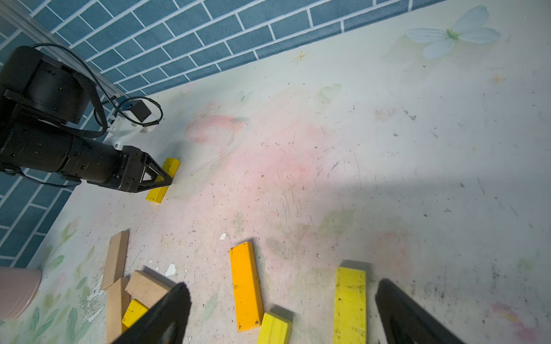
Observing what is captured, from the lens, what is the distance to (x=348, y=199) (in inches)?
9.84

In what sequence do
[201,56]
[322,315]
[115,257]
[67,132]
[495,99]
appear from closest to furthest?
[322,315] < [495,99] < [67,132] < [115,257] < [201,56]

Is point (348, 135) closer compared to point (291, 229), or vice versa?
point (291, 229)

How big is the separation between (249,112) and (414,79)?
0.950 ft

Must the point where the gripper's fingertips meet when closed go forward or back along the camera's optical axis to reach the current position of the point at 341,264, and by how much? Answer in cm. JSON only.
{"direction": "forward", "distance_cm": 12.6}

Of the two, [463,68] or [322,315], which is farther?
[463,68]

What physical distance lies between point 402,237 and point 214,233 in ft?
0.835

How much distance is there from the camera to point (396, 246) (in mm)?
208

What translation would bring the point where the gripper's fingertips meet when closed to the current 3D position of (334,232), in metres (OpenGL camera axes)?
(0.070, -0.012, -0.143)

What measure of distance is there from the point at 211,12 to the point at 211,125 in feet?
0.793

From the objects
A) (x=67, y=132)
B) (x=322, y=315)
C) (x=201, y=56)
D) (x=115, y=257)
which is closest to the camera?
(x=322, y=315)

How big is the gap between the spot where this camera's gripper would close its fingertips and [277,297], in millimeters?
160

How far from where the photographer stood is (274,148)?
33.7cm

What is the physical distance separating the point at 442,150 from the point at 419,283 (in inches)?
5.81

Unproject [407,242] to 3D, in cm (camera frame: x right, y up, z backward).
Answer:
(13.9, -6.4, -20.6)

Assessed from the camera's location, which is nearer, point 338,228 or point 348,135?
point 338,228

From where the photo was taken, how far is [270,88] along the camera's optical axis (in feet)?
1.362

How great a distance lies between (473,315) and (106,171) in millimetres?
473

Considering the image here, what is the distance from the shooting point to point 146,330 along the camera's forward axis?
66 millimetres

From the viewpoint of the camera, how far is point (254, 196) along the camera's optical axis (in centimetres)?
30.9

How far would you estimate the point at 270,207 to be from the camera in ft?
0.947

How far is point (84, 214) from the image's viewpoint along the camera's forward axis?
485 millimetres

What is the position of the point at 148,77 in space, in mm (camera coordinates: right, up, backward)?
(-428, 310, -640)

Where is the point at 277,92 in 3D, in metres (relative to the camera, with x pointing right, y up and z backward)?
(0.000, 0.164, -0.401)

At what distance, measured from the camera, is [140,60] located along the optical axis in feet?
1.941

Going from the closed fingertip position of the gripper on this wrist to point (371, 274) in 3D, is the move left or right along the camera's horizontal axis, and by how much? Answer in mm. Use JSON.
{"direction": "right", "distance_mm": 100}

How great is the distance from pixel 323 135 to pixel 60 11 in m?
0.760
